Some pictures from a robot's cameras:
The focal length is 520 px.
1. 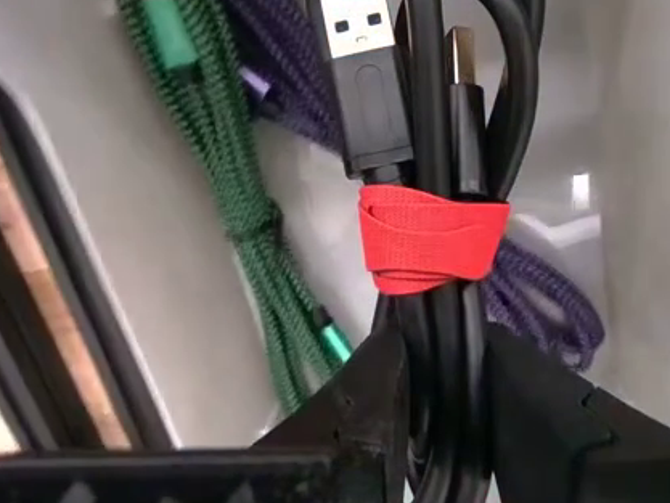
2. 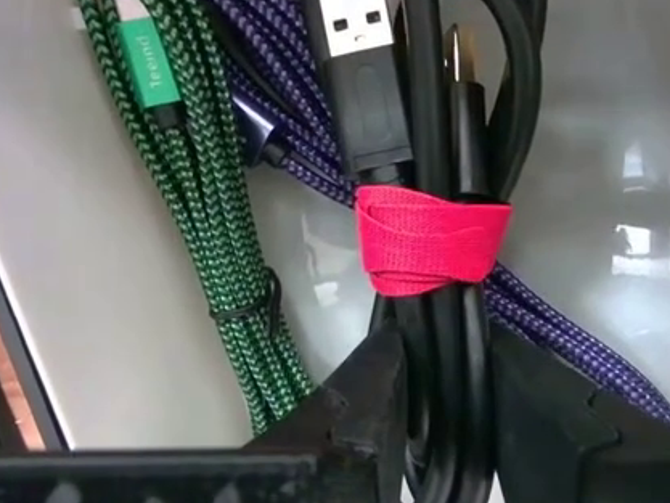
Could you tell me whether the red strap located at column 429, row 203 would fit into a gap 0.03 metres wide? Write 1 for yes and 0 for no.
1
